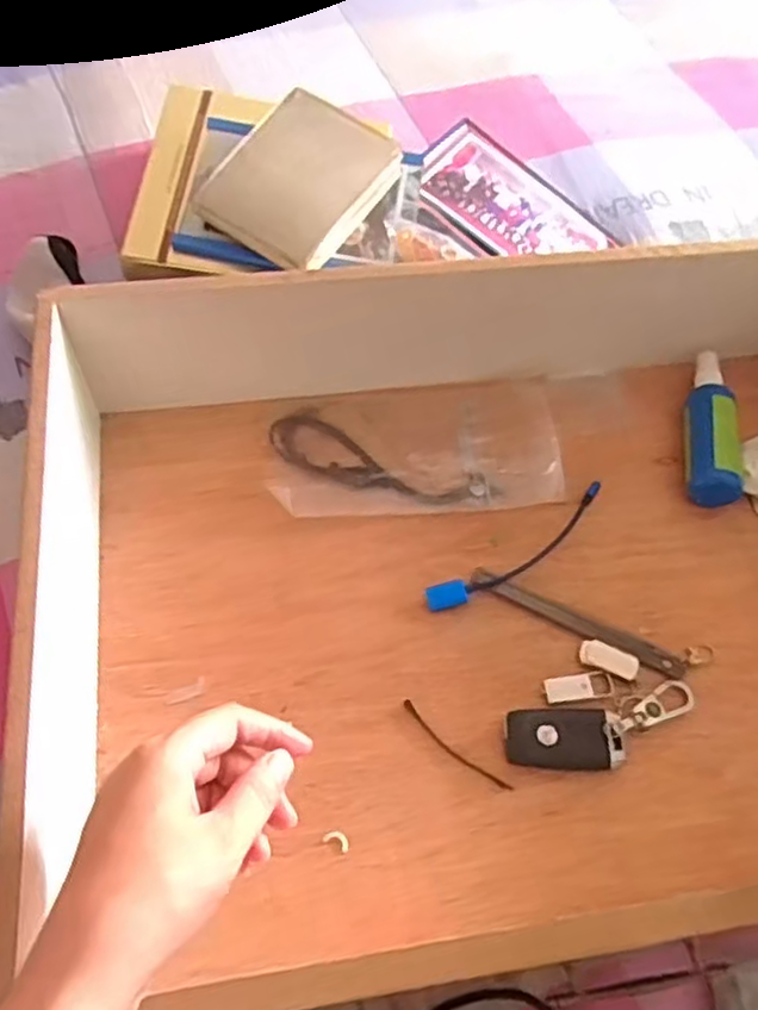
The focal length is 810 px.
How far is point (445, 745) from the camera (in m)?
0.495
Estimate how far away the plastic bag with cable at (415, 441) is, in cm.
59.7
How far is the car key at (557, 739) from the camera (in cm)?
49.2
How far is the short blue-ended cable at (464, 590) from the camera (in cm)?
55.9
